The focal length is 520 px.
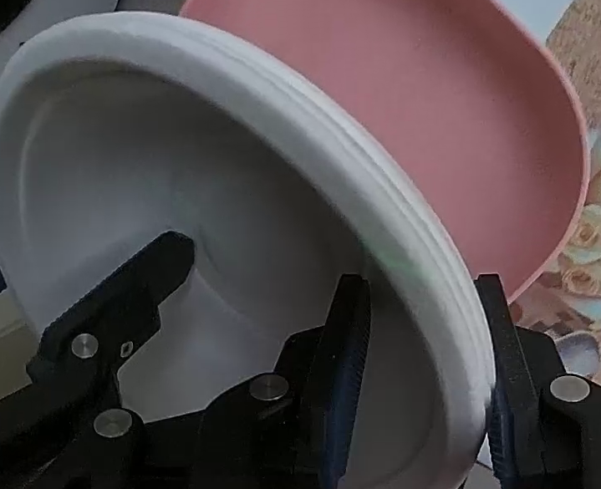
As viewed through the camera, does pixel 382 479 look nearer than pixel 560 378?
No

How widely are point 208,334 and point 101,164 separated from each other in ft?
0.191

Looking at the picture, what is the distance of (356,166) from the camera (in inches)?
2.90

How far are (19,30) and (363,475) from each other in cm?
85.0

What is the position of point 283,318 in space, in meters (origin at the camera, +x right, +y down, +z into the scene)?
(-0.005, 0.021, 0.147)

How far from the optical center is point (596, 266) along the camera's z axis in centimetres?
17.6

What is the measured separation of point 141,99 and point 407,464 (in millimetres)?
105

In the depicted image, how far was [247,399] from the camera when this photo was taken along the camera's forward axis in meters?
0.079

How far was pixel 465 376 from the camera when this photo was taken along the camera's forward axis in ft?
0.263

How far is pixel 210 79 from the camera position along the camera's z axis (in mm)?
76

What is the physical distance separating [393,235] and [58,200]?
104 millimetres

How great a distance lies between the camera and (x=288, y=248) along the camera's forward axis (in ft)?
0.449

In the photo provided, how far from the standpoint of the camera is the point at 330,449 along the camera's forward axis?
7.2cm

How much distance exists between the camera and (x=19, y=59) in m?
0.097

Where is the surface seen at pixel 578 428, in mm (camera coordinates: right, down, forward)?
(38, 29, 64)

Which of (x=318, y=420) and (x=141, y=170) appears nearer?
(x=318, y=420)

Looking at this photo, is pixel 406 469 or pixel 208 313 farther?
pixel 208 313
